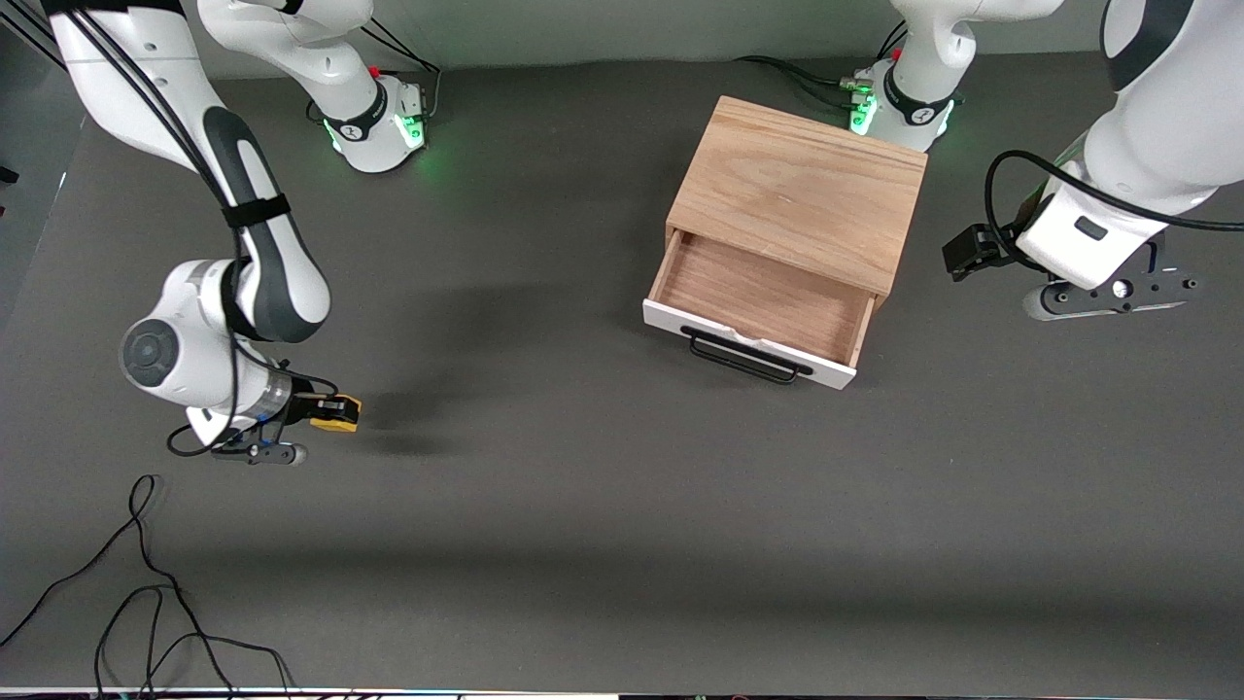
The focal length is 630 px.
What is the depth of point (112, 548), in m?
1.032
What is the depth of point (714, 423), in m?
1.065
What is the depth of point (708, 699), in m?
0.922
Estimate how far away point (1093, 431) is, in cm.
102.9
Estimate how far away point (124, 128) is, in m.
0.623
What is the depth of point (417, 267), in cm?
119.0
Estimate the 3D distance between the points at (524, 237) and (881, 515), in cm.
78.8
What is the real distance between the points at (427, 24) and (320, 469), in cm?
88.1
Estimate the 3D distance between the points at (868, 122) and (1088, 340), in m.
0.545
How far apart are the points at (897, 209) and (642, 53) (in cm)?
67.2
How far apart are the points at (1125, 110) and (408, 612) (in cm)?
103.2
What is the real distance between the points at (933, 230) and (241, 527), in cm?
130.4
